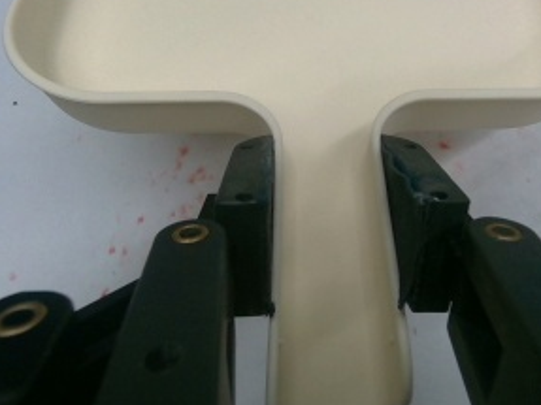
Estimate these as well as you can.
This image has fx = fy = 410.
Quick one: depth of the surface at (x=423, y=12)?
A) 188 mm B) 131 mm C) 91 mm
B
I want the one farther from the camera, the surface at (x=293, y=358) or the surface at (x=102, y=287).
A) the surface at (x=293, y=358) B) the surface at (x=102, y=287)
B
From this vantage point, how far off is the surface at (x=242, y=355)?
A) 293 mm B) 149 mm
B
what is distance between the surface at (x=242, y=355) and the surface at (x=313, y=202)
A) 137 mm B) 39 mm C) 257 mm D) 73 mm
D
The surface at (x=313, y=202) is how far from the camera?
A) 107 mm B) 52 mm
A
Which is nearer in depth, the surface at (x=238, y=98) or the surface at (x=100, y=328)?
A) the surface at (x=238, y=98) B) the surface at (x=100, y=328)
B
